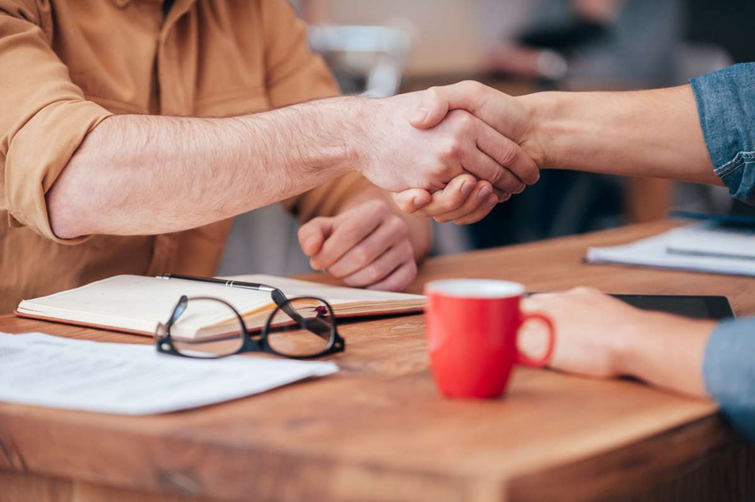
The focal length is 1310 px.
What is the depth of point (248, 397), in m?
0.878
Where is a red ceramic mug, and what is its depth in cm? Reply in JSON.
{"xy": [476, 335], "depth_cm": 85.4}
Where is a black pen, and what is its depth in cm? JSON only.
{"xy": [220, 282], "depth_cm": 113.8}
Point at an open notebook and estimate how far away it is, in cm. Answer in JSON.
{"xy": [163, 295], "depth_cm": 109.9}
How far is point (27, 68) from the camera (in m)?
1.173
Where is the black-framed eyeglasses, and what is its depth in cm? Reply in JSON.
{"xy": [234, 336], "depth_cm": 97.7}
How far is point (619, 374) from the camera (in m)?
0.917
